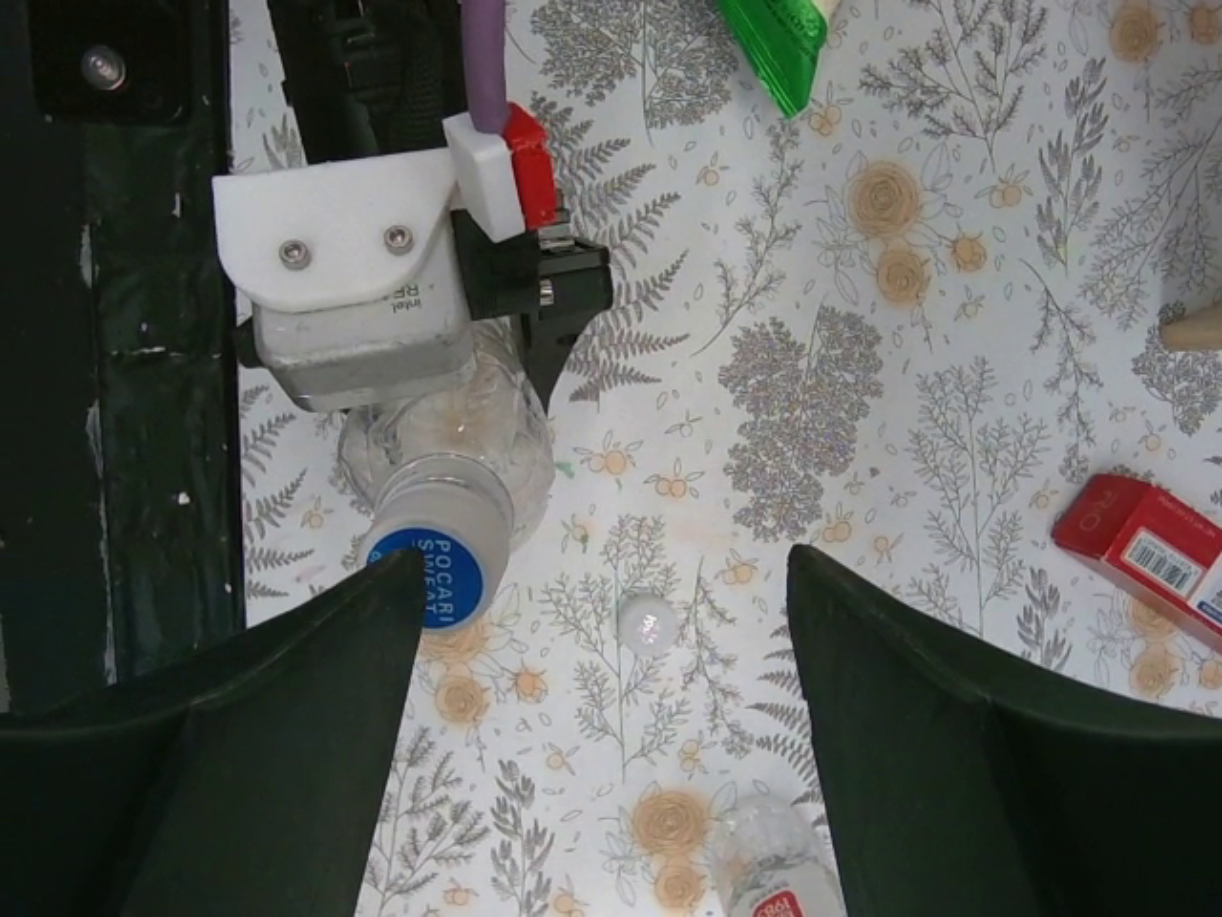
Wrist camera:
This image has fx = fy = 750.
A gripper closing on the pale cap needs an opening of about 32 mm.
The z-distance from the camera to the pale cap is 406 mm.
The photo places the red box at a depth of 387 mm.
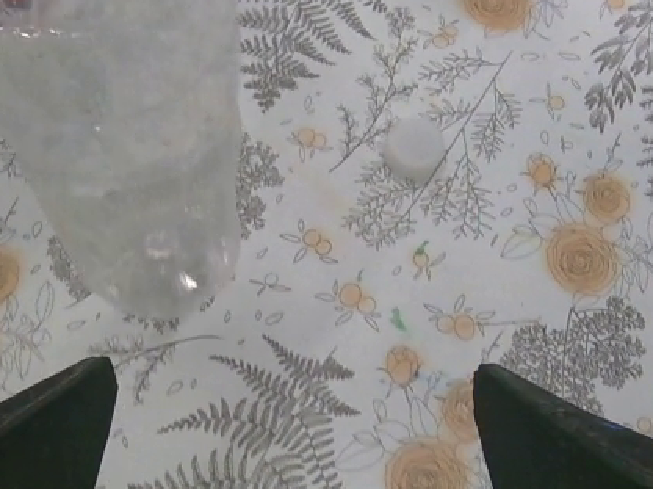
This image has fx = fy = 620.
A gripper closing on the whitish cap needs an opening of about 33 mm.
The z-distance from the camera to the mat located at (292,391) is 302 mm.
The photo places the whitish cap at a depth of 329 mm.
